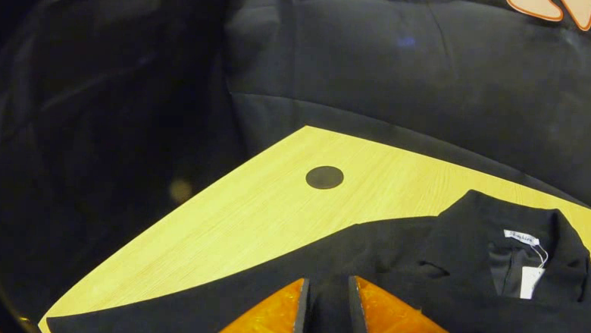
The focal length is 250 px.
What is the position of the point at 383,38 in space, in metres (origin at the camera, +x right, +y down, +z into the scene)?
(0.172, -0.313, 0.441)

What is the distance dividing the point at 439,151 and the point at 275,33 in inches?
21.51

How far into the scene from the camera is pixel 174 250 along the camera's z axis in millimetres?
238

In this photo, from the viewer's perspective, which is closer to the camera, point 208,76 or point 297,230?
point 297,230

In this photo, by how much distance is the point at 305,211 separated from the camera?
27.0 cm

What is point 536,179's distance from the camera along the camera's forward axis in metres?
0.328

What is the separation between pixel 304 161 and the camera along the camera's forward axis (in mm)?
361

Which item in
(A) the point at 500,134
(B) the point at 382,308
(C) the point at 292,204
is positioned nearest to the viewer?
(B) the point at 382,308

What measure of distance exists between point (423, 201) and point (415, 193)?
18 mm

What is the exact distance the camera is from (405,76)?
1.467 ft

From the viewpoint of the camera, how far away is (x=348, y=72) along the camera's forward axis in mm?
537

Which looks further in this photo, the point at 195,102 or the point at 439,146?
the point at 195,102

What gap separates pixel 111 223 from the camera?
1.975 feet

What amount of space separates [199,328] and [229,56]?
0.841 meters

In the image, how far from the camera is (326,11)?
1.601 ft

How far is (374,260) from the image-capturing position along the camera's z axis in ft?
0.642

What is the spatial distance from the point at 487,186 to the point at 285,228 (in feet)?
0.916

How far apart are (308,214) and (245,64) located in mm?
657

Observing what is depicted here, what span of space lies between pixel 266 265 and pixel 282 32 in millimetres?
643

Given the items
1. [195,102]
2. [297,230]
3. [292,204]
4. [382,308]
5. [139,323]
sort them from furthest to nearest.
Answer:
[195,102], [292,204], [297,230], [139,323], [382,308]

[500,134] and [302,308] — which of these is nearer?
[302,308]

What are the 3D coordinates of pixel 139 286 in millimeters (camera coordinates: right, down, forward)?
(-172, 135, 196)

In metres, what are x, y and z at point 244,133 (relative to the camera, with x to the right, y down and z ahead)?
(-0.185, -0.140, 0.887)
